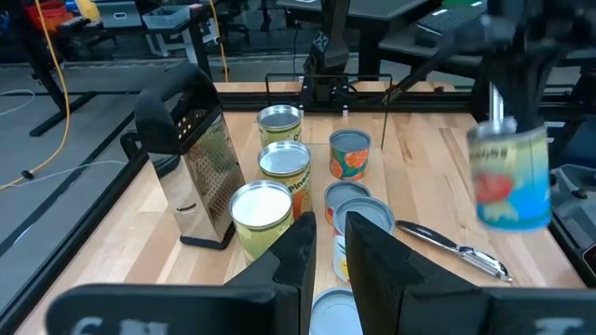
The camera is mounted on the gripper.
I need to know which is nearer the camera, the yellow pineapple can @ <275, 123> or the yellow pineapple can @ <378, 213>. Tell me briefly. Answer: The yellow pineapple can @ <378, 213> is in front.
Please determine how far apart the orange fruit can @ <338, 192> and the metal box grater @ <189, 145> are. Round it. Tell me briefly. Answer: I get 0.21 metres.
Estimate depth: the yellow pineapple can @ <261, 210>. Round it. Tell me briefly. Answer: It's roughly 0.32 metres from the lens.
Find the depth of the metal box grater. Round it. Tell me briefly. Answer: 0.35 metres, roughly.
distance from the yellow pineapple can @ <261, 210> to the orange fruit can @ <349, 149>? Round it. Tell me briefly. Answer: Just about 0.20 metres.
